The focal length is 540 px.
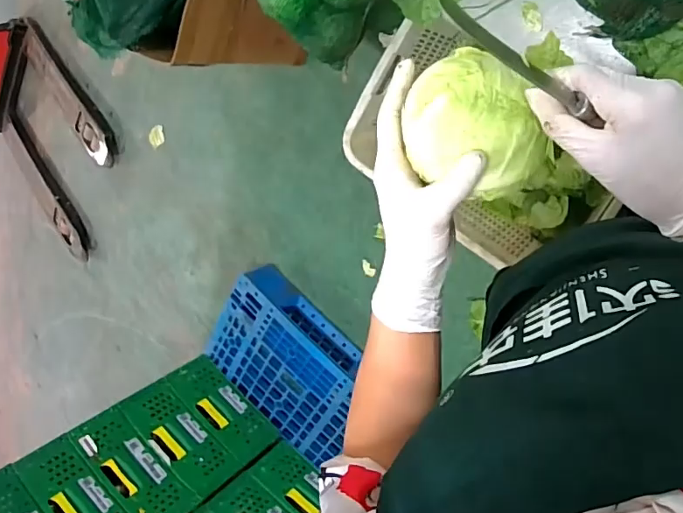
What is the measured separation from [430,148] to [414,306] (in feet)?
0.383

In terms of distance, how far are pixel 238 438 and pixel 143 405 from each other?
327mm

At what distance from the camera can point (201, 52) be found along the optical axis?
3.856 feet

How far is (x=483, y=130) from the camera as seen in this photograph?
31.5 cm

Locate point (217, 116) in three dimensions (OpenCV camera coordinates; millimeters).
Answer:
(-430, -451, 1734)

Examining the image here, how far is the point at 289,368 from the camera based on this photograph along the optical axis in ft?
5.586

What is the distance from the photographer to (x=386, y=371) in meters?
0.410

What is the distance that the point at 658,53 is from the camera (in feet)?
1.566

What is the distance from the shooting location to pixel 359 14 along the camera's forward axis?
2.946 feet

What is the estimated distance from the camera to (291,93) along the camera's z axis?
155.6 cm

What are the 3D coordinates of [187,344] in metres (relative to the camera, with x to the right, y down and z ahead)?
(-0.626, 0.343, 2.069)

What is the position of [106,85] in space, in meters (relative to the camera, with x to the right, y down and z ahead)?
(-1.018, -0.667, 2.019)

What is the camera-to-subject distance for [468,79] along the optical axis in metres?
0.316

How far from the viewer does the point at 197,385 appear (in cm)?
171.7
